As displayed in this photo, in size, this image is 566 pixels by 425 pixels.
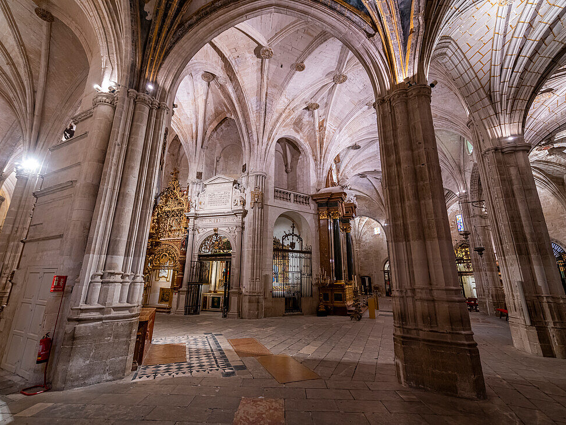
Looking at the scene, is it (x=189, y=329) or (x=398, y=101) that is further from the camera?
(x=189, y=329)

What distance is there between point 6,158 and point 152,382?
55.4 feet

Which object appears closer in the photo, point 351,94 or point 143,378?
point 143,378

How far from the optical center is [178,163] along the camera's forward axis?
16.0 metres

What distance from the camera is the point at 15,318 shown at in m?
4.17

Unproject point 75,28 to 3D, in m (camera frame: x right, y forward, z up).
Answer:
(-5.18, 5.88, 4.58)

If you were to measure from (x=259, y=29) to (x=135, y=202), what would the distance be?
8.81 m

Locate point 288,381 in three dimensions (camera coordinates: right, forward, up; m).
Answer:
(0.08, 3.68, -2.54)

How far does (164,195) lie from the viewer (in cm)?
1256

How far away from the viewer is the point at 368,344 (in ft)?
20.5

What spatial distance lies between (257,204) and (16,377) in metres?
8.75

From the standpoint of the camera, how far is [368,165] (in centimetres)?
1937

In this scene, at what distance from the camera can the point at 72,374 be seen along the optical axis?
3.41 metres

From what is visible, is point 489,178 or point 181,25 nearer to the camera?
point 181,25

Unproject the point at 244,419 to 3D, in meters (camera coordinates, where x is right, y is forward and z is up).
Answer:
(-0.41, 2.60, -2.21)

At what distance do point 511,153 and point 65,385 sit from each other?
11.1 m

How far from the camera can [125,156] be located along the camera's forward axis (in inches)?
182

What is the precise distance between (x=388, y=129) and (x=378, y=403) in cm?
464

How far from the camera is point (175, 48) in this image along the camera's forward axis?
585 centimetres

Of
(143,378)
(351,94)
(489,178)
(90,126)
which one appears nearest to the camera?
(143,378)

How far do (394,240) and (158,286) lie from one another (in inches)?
509

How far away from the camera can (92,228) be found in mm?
4097

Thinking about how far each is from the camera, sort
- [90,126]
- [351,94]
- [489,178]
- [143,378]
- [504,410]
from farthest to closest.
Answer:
[351,94]
[489,178]
[90,126]
[143,378]
[504,410]
